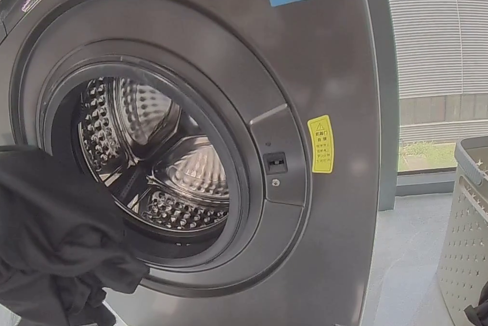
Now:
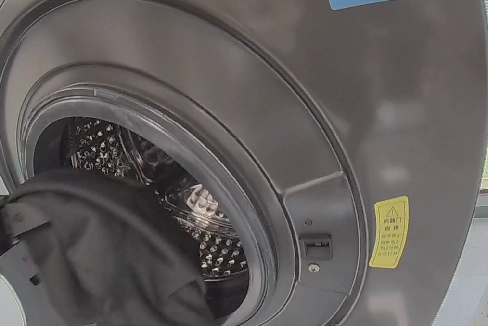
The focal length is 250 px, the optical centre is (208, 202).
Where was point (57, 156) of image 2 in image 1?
[70, 120]
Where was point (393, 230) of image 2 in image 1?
[323, 141]
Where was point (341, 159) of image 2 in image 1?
[283, 94]
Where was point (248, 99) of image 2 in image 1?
[225, 60]
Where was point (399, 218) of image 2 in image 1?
[325, 131]
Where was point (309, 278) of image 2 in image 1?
[274, 193]
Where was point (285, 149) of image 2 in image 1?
[248, 91]
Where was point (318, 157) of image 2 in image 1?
[269, 94]
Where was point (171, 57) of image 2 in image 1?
[176, 35]
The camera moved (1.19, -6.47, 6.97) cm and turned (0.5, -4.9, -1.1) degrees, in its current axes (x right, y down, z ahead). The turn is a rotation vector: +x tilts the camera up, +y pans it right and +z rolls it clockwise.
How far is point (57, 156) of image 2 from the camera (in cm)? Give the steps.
Same point in image 1: (70, 120)
Lens distortion: too large to triangulate
Depth ≈ 28.8 cm
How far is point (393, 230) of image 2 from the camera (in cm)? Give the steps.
Same point in image 1: (323, 141)
Lens distortion: too large to triangulate
Depth ≈ 12.4 cm
